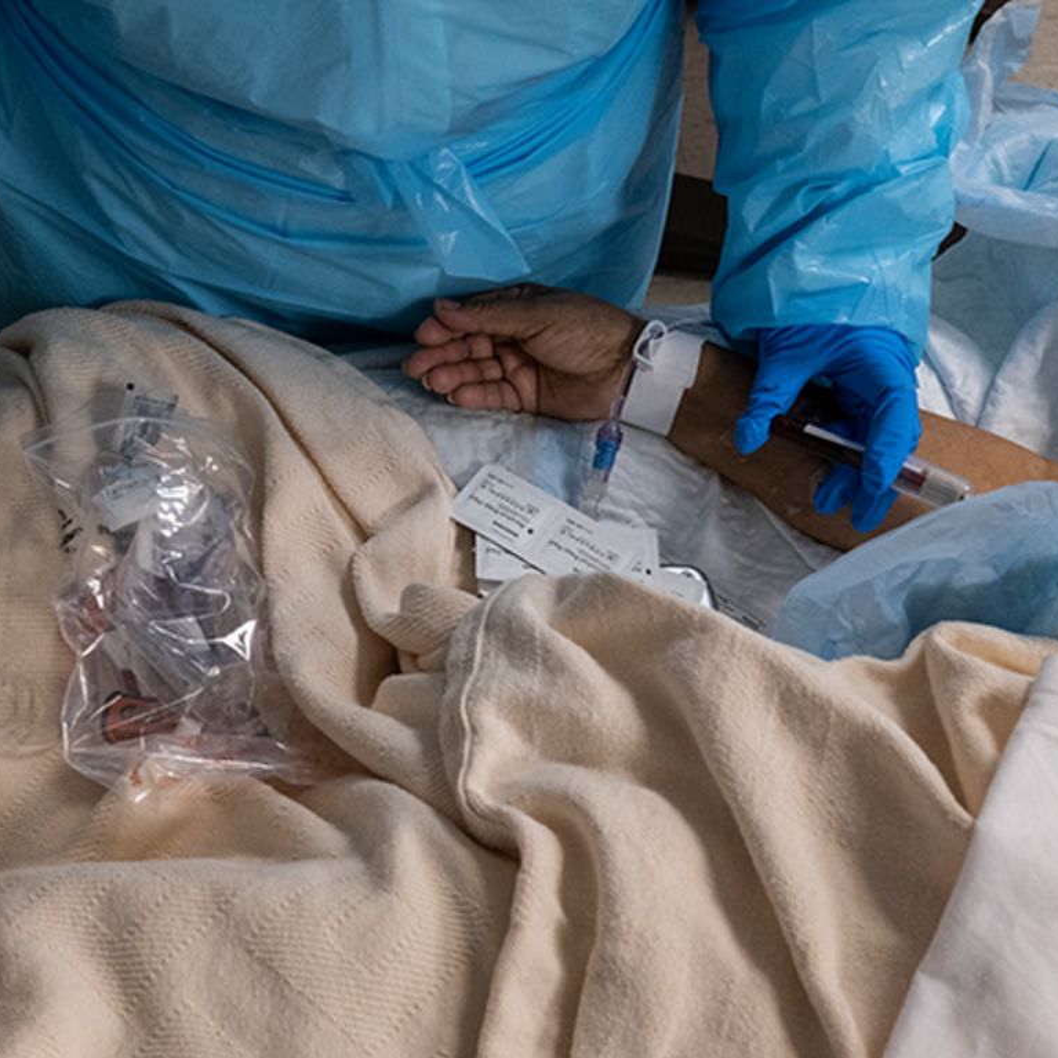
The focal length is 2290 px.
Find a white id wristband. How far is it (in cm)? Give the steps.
Pixel: (660, 377)
Edge pixels: (643, 428), (676, 328)
Apparent span = sqrt((676 - 643)^2 + (428 - 328)^2) = 105 px
Real span: about 5.9 cm
Distance from the camera = focal length * real span / apparent span = 2290 * 5.9 / 105 = 128.7 cm
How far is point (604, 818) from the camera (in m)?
0.97
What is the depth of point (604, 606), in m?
1.05
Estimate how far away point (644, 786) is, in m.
1.01
